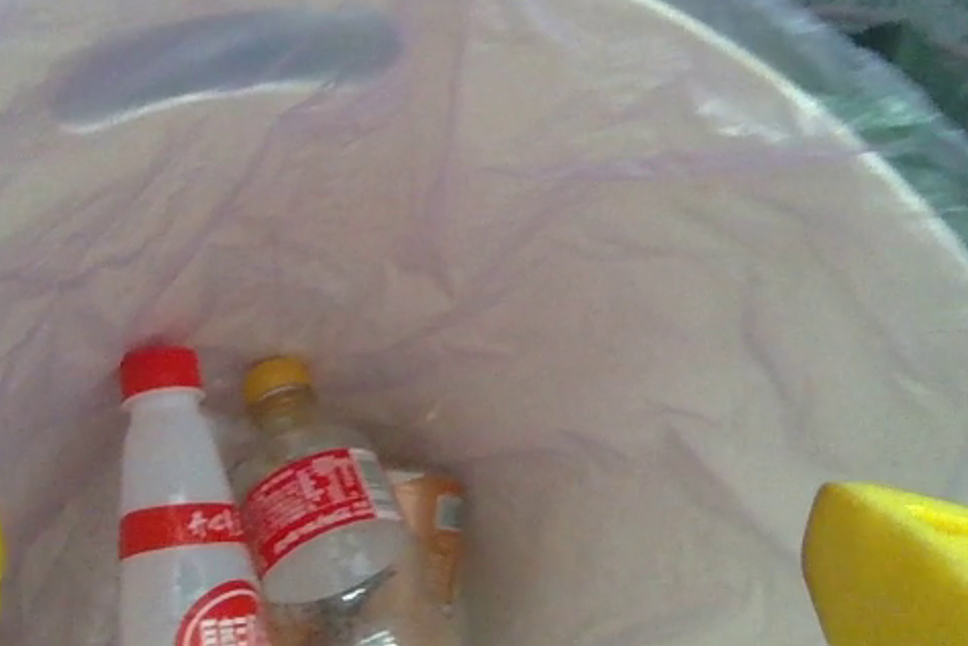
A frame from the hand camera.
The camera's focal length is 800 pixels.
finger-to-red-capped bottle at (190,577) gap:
0.20 meters
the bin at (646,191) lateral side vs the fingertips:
Right
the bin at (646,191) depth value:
0.22 meters
